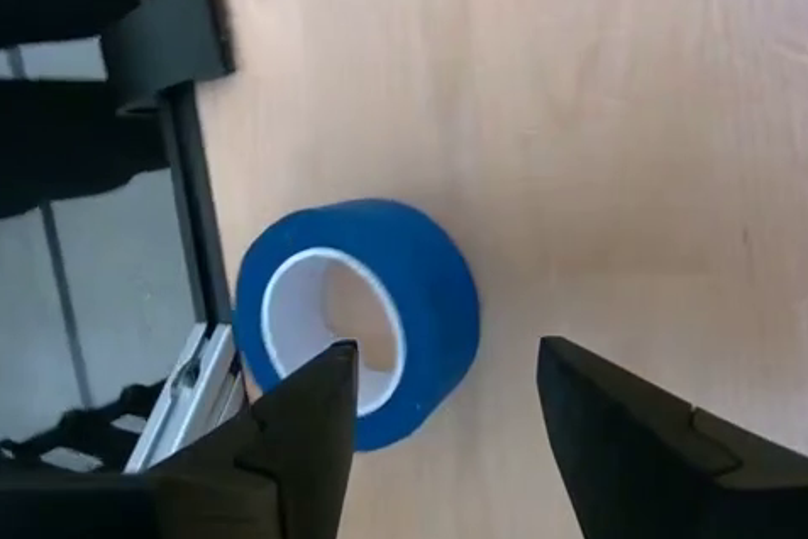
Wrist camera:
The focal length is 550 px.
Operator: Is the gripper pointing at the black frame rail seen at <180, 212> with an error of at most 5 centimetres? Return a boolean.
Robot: false
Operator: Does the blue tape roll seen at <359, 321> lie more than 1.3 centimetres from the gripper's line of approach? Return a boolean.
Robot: true
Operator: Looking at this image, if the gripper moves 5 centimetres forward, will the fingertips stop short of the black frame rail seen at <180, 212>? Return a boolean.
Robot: true
